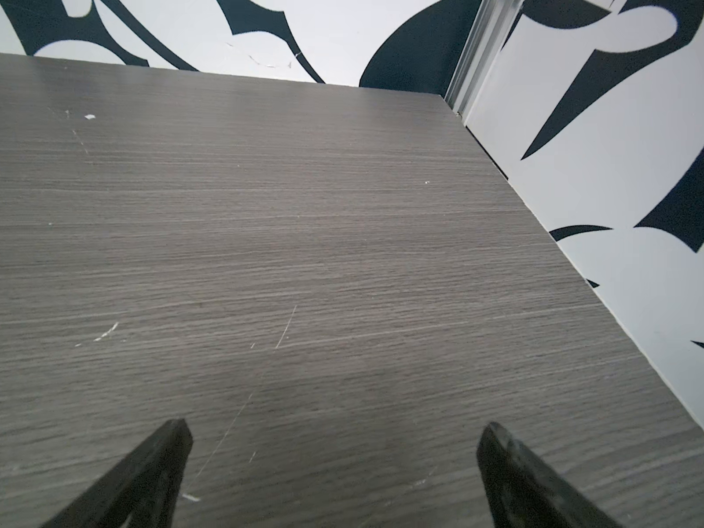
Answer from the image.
shallower of the spot at (214, 71) and the grey wood-grain table near (254, 228) ... grey wood-grain table near (254, 228)
shallower of the spot at (115, 43) and the spot at (271, 334) ... spot at (271, 334)
shallower of the spot at (440, 269) and the spot at (468, 333) ... spot at (468, 333)
shallower of the spot at (532, 437) and the spot at (649, 390) ... spot at (532, 437)
